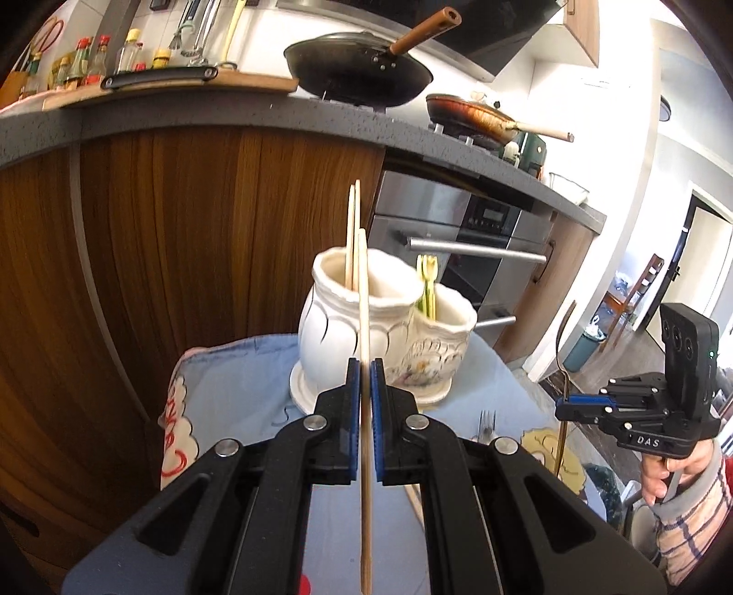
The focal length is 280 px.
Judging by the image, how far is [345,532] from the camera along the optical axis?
0.546 feet

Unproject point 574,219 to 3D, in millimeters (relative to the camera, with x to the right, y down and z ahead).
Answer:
(670, -256, 681)

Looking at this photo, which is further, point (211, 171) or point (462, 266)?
point (462, 266)

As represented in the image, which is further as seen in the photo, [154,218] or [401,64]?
[401,64]

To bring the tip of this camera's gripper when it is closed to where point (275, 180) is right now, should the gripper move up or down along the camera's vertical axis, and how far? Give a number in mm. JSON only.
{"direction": "up", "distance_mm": 200}

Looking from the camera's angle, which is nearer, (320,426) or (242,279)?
(320,426)

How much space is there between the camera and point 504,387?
351mm

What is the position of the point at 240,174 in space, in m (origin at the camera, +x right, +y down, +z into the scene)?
(-0.164, -0.169, 0.326)

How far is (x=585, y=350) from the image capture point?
1185 mm

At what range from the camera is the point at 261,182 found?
1.132 feet

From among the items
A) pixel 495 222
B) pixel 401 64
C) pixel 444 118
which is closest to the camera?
pixel 401 64

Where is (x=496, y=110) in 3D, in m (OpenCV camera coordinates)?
(0.382, -0.545, 0.606)

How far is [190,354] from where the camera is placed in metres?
0.277

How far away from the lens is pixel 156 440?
47.1 centimetres

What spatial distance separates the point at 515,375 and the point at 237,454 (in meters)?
1.387

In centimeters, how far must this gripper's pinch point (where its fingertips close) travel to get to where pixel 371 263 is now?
12.9

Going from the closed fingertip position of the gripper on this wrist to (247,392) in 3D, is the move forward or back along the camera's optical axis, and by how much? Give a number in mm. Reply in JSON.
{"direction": "forward", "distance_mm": 123}

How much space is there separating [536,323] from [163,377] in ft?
4.090

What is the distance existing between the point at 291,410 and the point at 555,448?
1.082 feet

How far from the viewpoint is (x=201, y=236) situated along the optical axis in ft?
1.143

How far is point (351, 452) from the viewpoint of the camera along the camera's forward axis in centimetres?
7.1

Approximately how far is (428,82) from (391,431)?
0.709 meters

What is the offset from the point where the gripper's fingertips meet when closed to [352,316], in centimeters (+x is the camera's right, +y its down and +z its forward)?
(-0.7, -2.4, 5.9)

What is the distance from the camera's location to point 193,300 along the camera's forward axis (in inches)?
15.58

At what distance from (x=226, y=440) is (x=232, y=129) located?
0.363 meters

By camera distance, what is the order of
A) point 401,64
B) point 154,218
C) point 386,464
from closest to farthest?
point 386,464 < point 154,218 < point 401,64

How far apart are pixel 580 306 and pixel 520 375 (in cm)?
44.1
